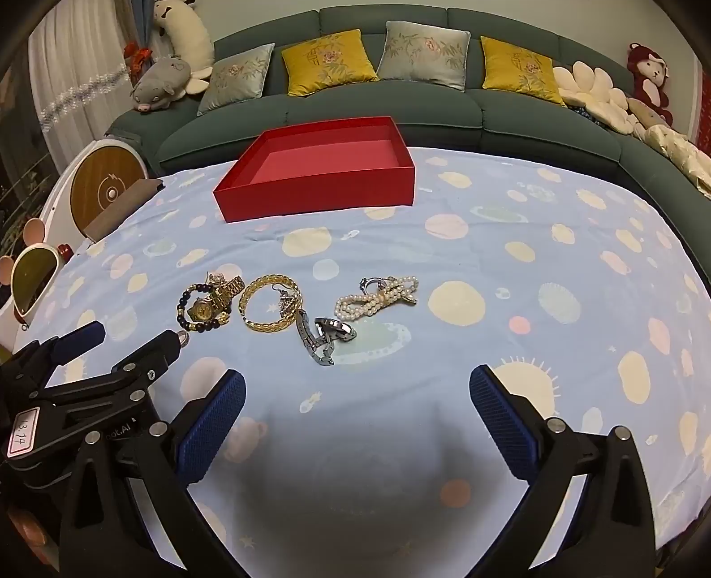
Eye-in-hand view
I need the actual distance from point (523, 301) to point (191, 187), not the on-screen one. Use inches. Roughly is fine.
About 22 inches.
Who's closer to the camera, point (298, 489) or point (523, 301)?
Point (298, 489).
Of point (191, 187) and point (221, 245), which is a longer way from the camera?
Point (191, 187).
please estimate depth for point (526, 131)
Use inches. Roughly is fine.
About 29 inches.
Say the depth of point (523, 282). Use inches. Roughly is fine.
About 9 inches.
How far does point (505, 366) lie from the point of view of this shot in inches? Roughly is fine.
About 7 inches.
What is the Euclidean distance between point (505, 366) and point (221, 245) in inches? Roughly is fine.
About 12 inches.
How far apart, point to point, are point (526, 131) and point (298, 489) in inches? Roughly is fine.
About 44 inches.
